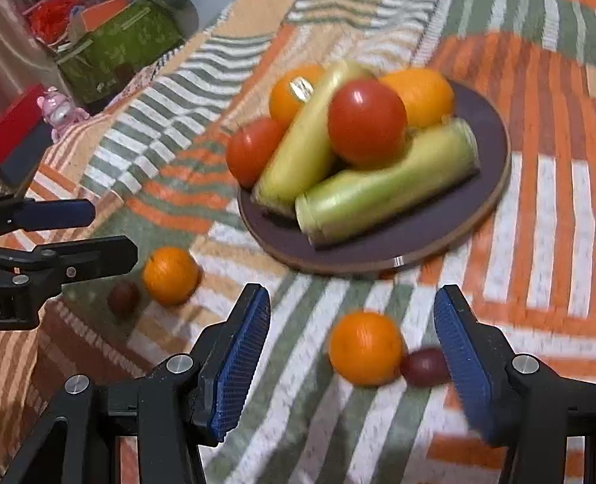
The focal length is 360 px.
Now find how far the spot at (84, 333) is from the spot at (512, 31). [cm] Roughly is fine.
48 centimeters
From this vantage point, how far off is the spot at (585, 385)? [cm] Roughly is fine.
6 centimeters
Which of the two, the spot at (84, 333) or the spot at (564, 382), is further from the camera?
The spot at (84, 333)
Is the spot at (394, 24) at a shallower depth than the spot at (503, 67)? (yes/no)
No
What's the camera's distance to the spot at (512, 31)? [cm] Roughly is fine.
28 centimeters
Camera distance of the spot at (76, 434)? [cm] Roughly is fine.
6 centimeters
From the spot at (564, 382), how far is the spot at (503, 67)? [cm] Roughly is fine.
32 centimeters
Distance, the spot at (585, 385) to the spot at (394, 24)? [cm] Roughly is fine.
41 centimeters
